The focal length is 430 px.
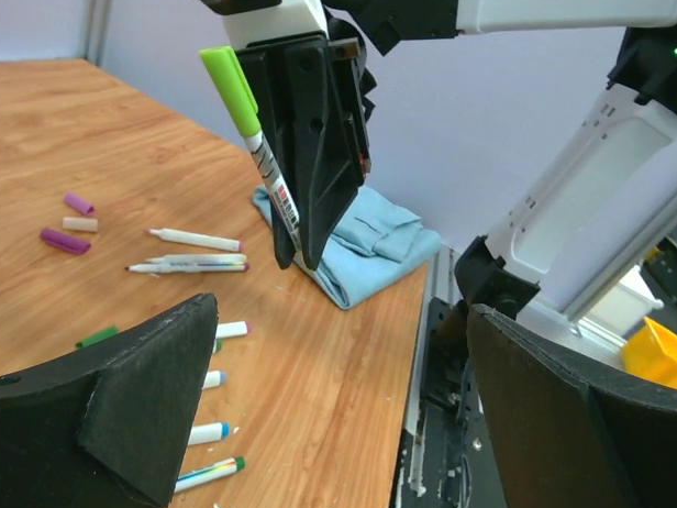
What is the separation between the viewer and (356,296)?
524 mm

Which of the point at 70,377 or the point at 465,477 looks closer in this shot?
the point at 70,377

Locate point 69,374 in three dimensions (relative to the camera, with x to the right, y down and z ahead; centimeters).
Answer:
(-4.9, 2.2, 7.7)

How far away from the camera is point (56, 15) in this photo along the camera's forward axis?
0.70 meters

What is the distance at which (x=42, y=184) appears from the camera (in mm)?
462

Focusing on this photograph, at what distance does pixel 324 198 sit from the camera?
267 mm

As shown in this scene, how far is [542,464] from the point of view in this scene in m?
0.09

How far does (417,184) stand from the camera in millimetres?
779

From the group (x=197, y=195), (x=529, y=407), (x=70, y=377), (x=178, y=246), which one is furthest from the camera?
(x=197, y=195)

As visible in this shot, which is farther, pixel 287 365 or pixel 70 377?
pixel 287 365

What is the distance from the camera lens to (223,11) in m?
0.24

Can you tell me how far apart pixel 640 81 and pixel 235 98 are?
36.0cm

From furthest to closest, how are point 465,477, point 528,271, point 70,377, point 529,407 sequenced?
point 528,271 → point 465,477 → point 529,407 → point 70,377

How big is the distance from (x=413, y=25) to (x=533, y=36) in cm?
44.0

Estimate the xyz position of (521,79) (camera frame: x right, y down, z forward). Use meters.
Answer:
(0.285, -0.271, 0.661)

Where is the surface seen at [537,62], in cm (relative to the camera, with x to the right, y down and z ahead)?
(30.4, -29.2, 64.5)

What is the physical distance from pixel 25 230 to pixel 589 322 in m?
0.89

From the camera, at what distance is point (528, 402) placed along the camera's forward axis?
0.10m

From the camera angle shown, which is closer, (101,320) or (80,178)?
(101,320)

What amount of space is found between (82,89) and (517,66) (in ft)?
2.22

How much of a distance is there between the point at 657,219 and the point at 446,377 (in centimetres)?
48.3

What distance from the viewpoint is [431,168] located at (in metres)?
0.76

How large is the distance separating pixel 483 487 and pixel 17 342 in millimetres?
409
